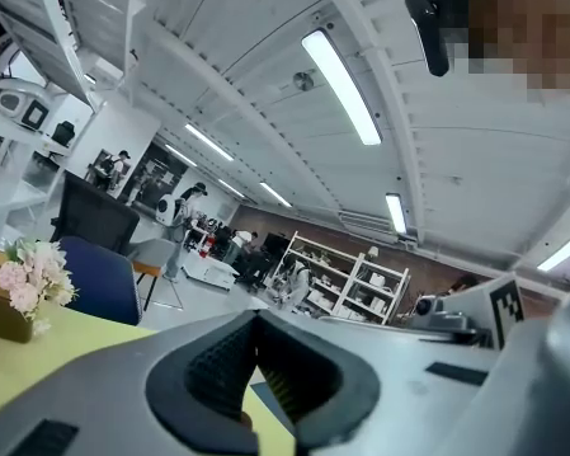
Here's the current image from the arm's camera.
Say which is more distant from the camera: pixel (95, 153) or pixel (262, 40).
pixel (95, 153)

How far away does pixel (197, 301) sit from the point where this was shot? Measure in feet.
8.2 feet

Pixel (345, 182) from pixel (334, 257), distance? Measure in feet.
6.2 feet

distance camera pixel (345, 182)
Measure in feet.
12.0 feet

